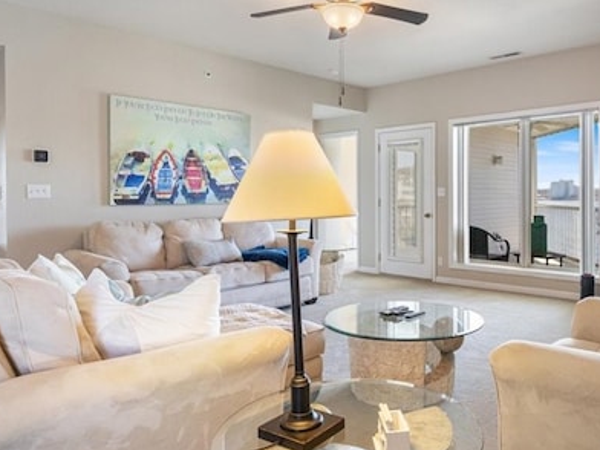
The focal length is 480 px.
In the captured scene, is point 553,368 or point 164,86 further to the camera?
point 164,86

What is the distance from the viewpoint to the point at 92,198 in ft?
15.1

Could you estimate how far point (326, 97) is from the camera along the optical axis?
6.33 meters

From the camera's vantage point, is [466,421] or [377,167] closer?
[466,421]

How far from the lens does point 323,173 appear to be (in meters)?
1.24

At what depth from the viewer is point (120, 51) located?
15.2 ft

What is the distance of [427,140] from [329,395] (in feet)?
16.4

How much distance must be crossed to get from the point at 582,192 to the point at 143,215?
4.50 meters

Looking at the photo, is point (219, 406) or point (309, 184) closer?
point (309, 184)

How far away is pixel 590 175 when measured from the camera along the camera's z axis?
15.3ft

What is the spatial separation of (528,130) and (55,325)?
506 cm

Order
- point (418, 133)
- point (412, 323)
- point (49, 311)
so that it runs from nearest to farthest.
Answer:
point (49, 311)
point (412, 323)
point (418, 133)

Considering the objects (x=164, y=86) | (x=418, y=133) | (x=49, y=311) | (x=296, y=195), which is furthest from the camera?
(x=418, y=133)

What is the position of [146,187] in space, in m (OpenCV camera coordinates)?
(-1.43, -0.37, 4.86)

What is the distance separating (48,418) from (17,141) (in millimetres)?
3486

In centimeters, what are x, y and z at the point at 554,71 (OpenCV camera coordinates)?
(275, -167, 475)

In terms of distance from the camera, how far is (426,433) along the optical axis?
132 centimetres

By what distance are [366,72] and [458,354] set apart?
12.6ft

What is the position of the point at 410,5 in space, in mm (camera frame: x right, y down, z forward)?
(886, -1752, 3647)

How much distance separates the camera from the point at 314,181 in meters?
1.22

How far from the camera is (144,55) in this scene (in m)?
4.80

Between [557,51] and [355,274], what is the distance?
12.7ft

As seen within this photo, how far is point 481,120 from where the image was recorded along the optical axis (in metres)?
5.47
